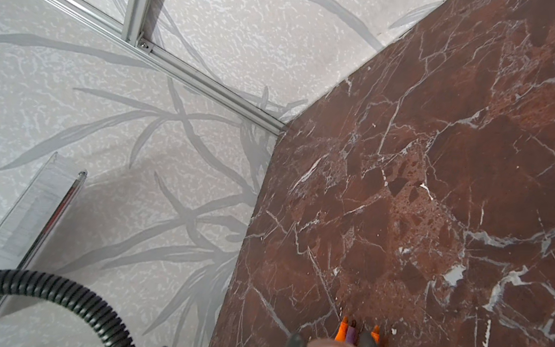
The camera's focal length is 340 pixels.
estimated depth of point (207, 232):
81 cm
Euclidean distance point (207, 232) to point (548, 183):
69 cm
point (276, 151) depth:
84 cm
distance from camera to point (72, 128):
74 cm
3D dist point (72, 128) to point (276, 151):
41 cm
